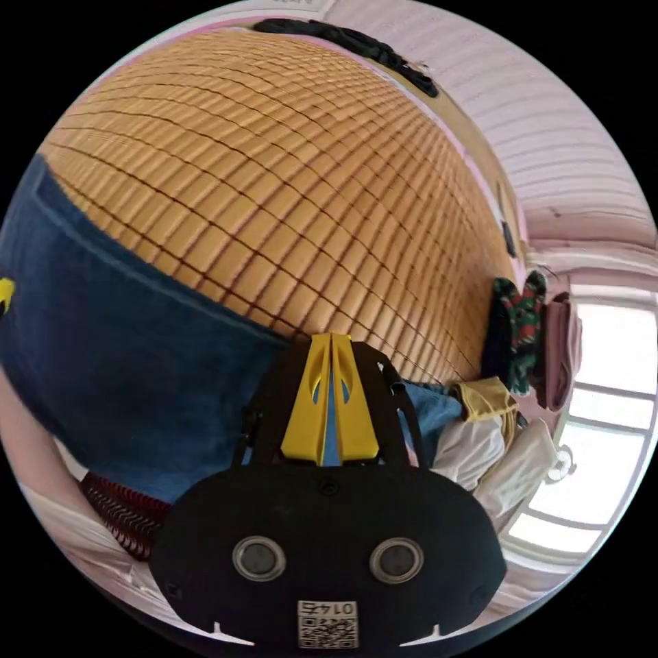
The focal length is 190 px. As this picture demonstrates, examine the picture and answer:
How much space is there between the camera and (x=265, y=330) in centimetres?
17.6

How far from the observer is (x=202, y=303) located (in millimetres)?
148

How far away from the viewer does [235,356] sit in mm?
158

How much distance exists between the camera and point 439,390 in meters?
0.285

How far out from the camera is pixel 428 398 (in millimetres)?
242
